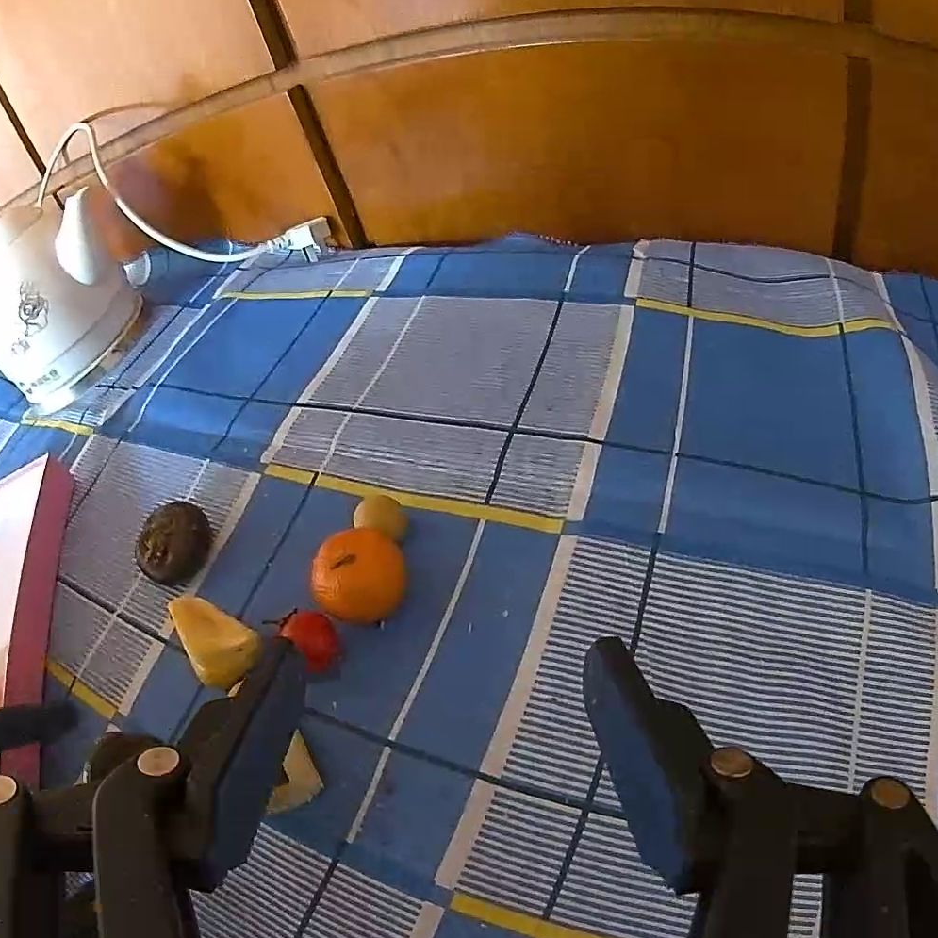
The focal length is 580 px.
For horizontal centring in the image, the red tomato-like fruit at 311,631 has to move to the right.
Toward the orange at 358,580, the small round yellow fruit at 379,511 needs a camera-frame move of 0.5 cm to the left, 2.6 cm down and 3.1 cm back.
